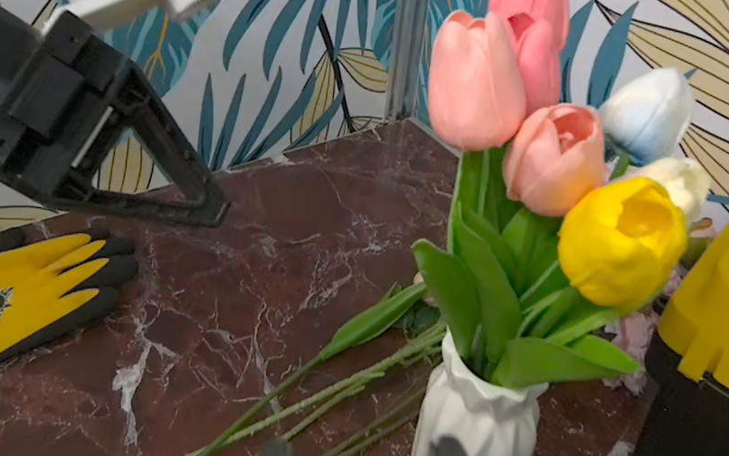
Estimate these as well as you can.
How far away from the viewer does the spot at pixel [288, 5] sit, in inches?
28.8 inches.

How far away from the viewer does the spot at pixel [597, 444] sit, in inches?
19.9 inches.

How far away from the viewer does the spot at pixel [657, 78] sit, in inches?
10.2 inches.

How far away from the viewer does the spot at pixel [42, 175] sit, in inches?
9.6 inches.

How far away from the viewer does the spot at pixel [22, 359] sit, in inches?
20.0 inches.

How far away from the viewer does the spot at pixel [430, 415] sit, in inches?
13.2 inches.

